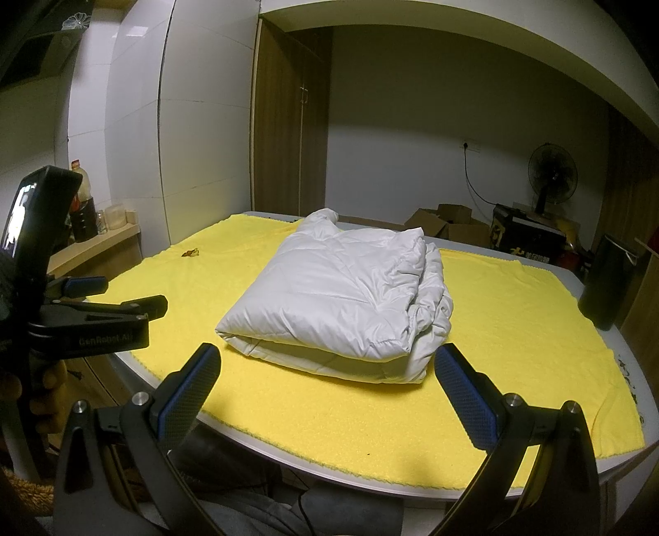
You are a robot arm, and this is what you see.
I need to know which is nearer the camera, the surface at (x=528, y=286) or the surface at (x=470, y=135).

The surface at (x=528, y=286).

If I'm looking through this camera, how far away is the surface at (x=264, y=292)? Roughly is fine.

32 centimetres.

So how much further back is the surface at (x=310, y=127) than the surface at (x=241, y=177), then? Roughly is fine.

55 centimetres.

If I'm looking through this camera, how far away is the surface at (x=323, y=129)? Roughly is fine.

184 centimetres.

